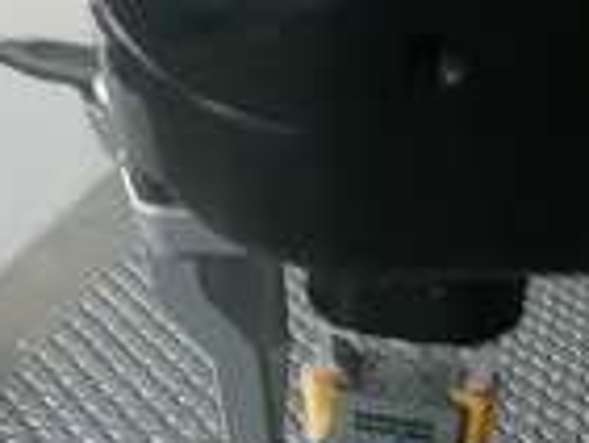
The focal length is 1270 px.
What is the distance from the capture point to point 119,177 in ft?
2.94

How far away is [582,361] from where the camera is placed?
26.77 inches

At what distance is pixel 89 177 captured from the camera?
63.44 inches

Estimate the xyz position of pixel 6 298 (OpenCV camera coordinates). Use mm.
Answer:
(-159, 44, 721)

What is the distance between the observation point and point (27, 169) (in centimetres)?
163.0

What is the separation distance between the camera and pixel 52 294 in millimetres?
727

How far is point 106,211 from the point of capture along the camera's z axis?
84.0 cm

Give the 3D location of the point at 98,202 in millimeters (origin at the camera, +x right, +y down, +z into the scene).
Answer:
(-128, -11, 854)

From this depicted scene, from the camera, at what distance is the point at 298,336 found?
69.2 cm

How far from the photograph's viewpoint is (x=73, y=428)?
1.978 feet

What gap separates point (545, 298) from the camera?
29.56 inches
